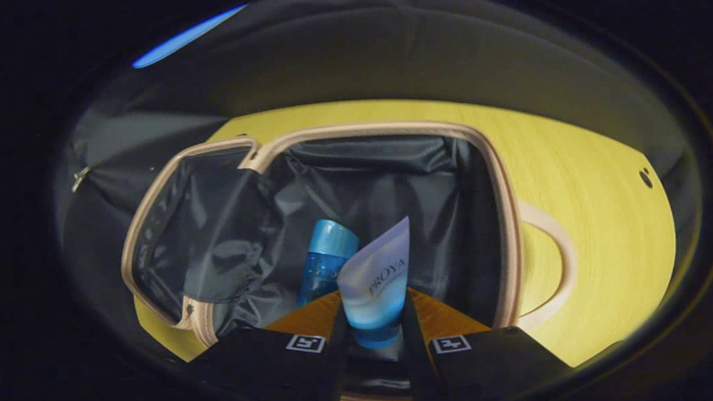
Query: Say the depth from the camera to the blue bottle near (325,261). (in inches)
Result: 6.6 inches.
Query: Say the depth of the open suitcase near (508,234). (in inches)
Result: 4.3 inches.
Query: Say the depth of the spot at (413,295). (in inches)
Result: 4.6 inches.
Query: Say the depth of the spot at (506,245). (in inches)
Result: 4.2 inches.
